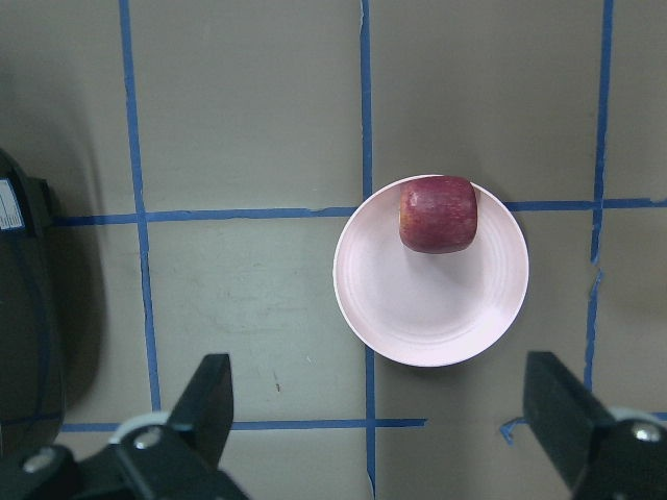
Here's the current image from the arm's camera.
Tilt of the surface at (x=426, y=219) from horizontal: 22 deg
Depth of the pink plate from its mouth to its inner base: 2.3 cm
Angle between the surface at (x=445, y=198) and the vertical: 59 deg
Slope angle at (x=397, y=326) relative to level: 16 deg
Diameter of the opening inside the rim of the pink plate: 18.3 cm
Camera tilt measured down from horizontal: 81 deg
